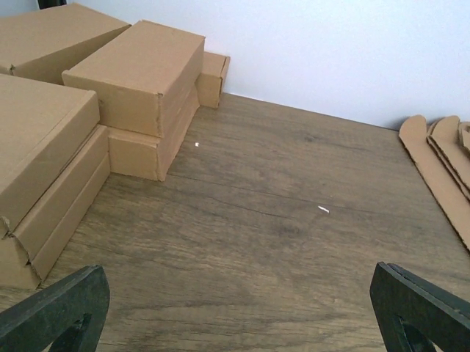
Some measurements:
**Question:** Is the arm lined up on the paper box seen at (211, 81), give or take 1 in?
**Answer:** No

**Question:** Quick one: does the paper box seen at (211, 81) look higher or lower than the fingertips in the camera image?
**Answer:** Higher

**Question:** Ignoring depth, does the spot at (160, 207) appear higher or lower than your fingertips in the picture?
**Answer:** Higher

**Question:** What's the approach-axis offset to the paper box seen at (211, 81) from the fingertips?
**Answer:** 38.4 cm

